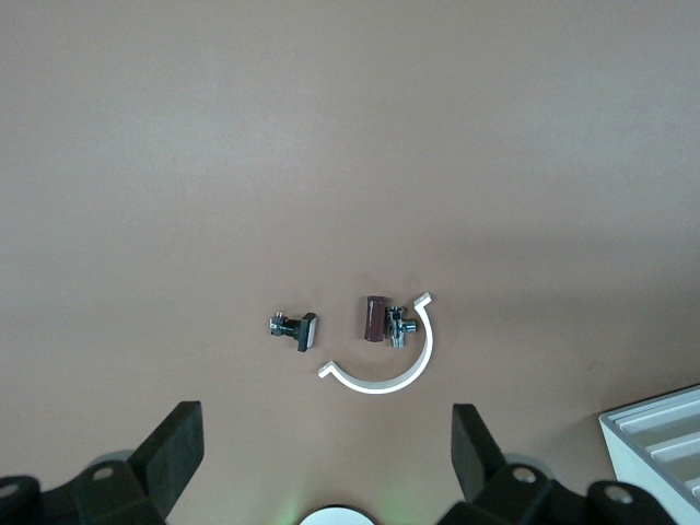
The surface at column 473, row 237 lies at a distance from the surface at column 654, row 500 of about 0.52 m.
The surface at column 265, row 456 lies at a distance from the surface at column 663, row 185 of about 0.70 m.
The surface at column 556, row 139 lies at a distance from the surface at column 509, row 160 of about 0.07 m.
Seen from the camera, the surface at column 509, row 160 lies at a depth of 0.57 m.
In this image, the depth of the surface at column 654, row 500 is roughly 0.09 m.
In this image, the depth of the surface at column 249, row 32 is roughly 0.55 m.
The range from the camera to the surface at column 556, row 139 is 0.56 m.
